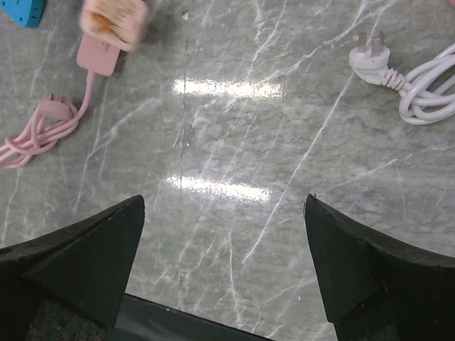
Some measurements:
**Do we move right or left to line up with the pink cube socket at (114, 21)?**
It's left for the pink cube socket at (114, 21).

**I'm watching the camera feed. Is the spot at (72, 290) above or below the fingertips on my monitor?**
The spot at (72, 290) appears below the fingertips in the 2D image.

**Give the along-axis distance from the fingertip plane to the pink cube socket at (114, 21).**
10 in in the pointing direction.

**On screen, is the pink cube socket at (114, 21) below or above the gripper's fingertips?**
The pink cube socket at (114, 21) appears above the gripper's fingertips in the camera image.

